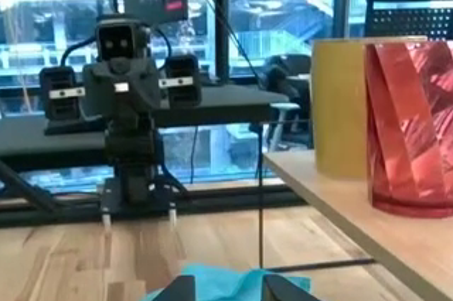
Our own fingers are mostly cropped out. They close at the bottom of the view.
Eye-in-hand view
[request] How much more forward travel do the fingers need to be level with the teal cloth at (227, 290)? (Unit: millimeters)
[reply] Looks like 321 mm.
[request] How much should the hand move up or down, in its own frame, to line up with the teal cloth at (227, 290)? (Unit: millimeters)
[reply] The gripper should go 182 mm down.
